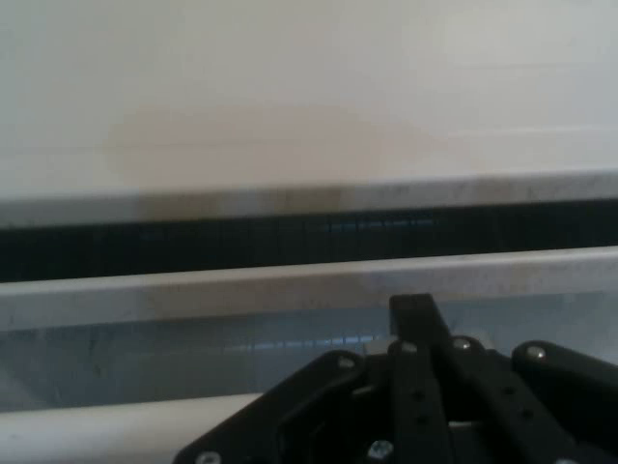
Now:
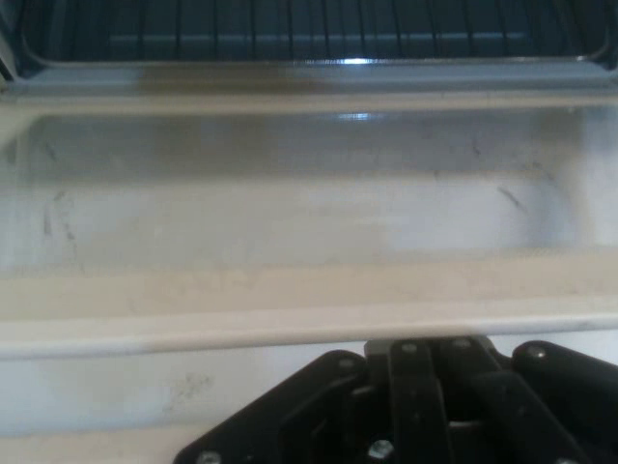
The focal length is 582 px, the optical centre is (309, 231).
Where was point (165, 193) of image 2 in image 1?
out of view
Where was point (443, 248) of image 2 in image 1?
out of view
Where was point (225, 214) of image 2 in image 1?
out of view
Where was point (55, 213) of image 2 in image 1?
out of view
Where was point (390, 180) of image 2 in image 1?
out of view
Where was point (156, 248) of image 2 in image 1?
out of view
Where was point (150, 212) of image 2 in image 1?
out of view
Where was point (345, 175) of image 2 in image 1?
out of view
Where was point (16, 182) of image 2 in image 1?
out of view
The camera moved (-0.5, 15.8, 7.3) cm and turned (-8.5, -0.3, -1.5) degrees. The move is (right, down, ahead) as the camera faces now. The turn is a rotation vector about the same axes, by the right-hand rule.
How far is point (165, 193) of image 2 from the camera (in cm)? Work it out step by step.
In image 1: out of view, so can't triangulate
Estimated depth ≈ 38.1 cm
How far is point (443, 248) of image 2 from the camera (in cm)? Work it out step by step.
In image 1: out of view, so can't triangulate
Estimated depth ≈ 37.5 cm
